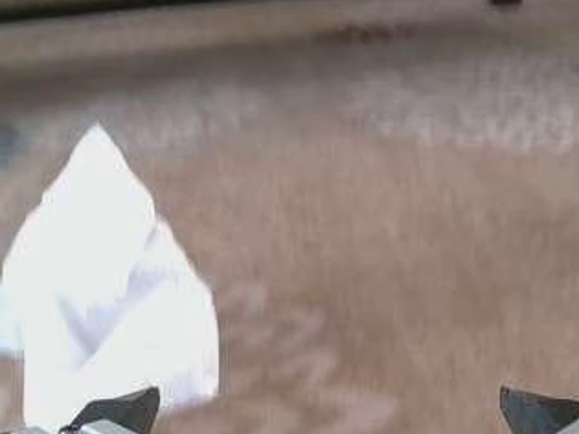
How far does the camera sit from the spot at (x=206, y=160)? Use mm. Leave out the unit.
787
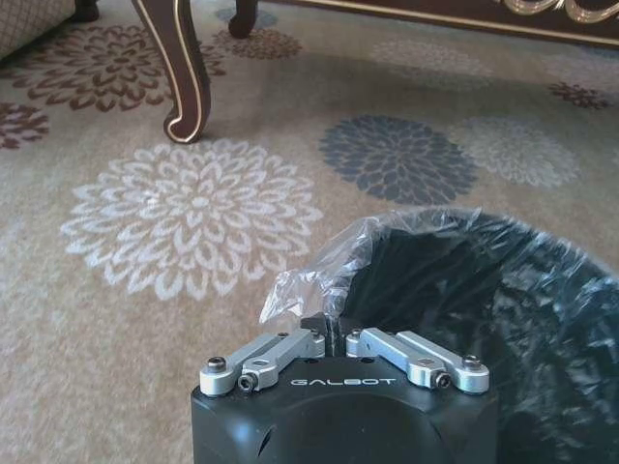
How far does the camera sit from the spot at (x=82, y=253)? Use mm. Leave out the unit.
603
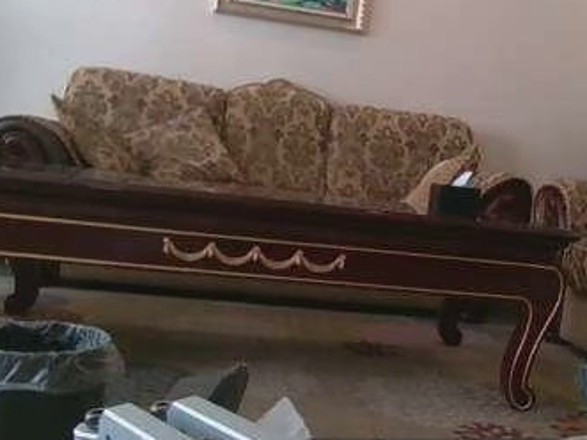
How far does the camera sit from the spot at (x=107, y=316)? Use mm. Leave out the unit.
2534
